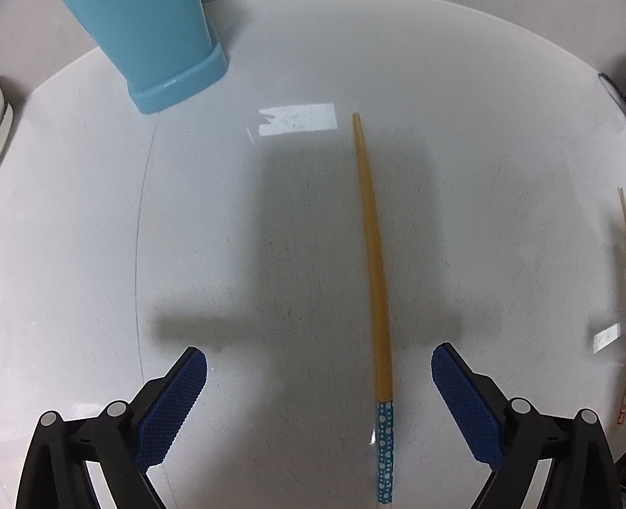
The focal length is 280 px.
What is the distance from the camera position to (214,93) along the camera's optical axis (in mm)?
168

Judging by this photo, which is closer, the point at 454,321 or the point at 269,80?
the point at 454,321

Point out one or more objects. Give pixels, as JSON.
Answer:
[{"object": "blue perforated plastic holder", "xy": [145, 34]}]

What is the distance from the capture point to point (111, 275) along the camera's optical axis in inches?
5.56

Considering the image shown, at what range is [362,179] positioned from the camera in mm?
151

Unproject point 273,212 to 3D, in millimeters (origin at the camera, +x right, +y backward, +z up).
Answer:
(-21, -148, 22)

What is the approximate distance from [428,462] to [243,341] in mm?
124

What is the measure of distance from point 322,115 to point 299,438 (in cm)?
18.4

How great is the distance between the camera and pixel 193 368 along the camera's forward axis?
0.328ft

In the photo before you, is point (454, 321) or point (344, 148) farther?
point (344, 148)

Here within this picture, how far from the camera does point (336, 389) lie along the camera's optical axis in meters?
0.13

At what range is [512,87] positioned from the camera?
0.576ft

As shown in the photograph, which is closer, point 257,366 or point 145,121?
point 257,366

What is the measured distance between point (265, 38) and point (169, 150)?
0.411ft

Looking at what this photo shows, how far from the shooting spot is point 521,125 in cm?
16.5

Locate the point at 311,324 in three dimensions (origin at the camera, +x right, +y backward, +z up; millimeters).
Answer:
(-1, -135, -34)

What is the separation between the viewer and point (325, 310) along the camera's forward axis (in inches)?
5.38

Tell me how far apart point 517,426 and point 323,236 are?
119 mm
